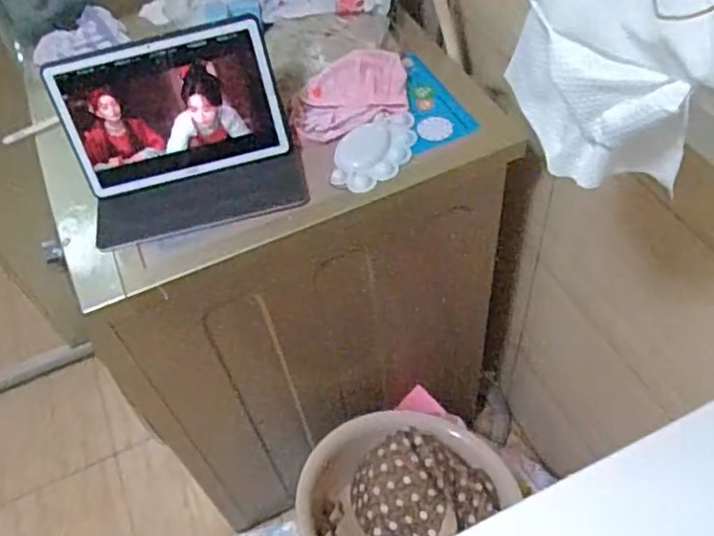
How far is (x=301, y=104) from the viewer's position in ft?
2.96

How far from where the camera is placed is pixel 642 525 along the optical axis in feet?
1.91

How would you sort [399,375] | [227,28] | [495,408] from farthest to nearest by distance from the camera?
[495,408], [399,375], [227,28]

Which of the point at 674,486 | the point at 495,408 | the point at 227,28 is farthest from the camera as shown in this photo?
the point at 495,408

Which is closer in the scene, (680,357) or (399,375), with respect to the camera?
(680,357)

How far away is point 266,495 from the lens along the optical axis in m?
1.37

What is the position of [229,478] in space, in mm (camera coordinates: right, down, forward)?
(-237, 390, 1224)

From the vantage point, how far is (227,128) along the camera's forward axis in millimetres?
824

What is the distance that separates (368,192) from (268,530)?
0.88m

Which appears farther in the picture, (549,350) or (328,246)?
(549,350)

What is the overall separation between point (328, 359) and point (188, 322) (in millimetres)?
289

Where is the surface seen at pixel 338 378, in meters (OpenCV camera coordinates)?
(-0.031, 0.186, 1.109)

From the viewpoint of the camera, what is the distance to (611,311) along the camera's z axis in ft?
3.12

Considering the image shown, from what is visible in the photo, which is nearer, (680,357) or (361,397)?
(680,357)

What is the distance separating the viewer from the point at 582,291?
1.00 meters

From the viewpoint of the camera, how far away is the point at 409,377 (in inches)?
46.92

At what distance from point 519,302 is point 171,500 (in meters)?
0.87

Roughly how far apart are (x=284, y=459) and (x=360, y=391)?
0.671 feet

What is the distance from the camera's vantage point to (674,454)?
1.993ft

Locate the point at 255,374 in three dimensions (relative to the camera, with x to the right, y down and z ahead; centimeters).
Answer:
(-15.5, 16.2, 99.9)

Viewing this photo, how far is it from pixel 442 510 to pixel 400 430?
144 millimetres

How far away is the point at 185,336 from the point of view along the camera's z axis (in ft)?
2.84

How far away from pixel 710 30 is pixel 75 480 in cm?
160.9
